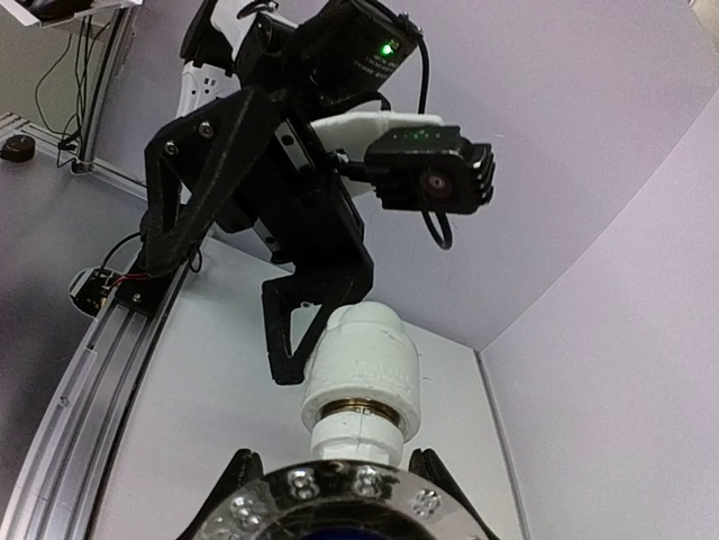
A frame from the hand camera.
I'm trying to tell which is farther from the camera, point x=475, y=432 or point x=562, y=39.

Point x=475, y=432

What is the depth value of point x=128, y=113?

607 millimetres

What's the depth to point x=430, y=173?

157 millimetres

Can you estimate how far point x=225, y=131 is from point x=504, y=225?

750 millimetres

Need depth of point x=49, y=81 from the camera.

592 millimetres

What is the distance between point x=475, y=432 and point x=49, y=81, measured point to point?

1192 millimetres

